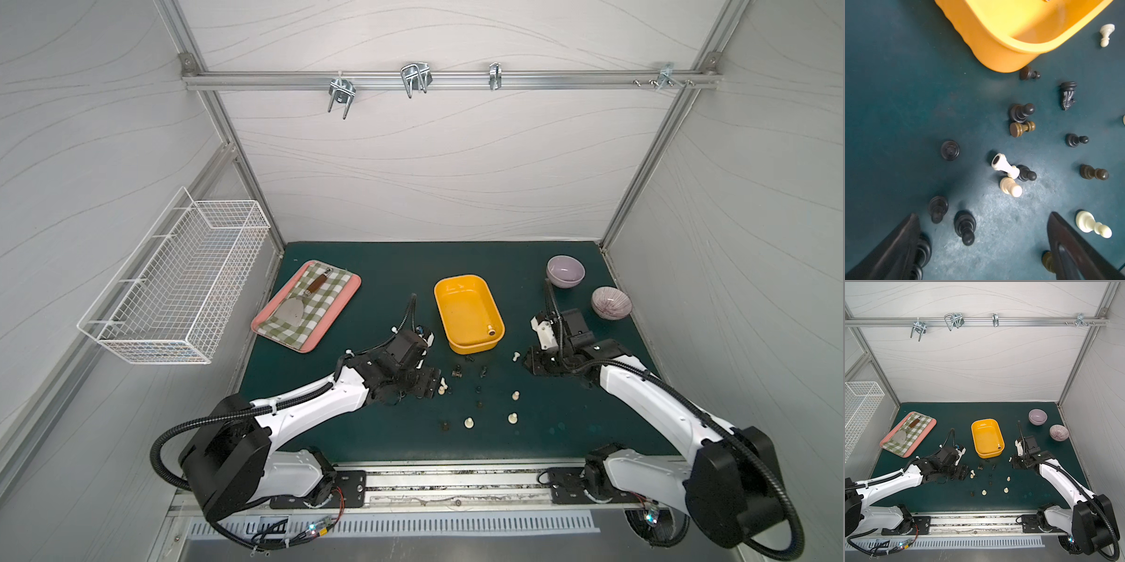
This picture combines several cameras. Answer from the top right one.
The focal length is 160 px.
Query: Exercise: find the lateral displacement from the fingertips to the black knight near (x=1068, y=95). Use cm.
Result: That's 10.1 centimetres to the right.
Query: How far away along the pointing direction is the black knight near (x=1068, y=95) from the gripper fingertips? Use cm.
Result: About 12.4 centimetres, forward only.
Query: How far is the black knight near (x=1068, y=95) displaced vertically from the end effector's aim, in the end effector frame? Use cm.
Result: That's 4.4 centimetres up, gripper frame.
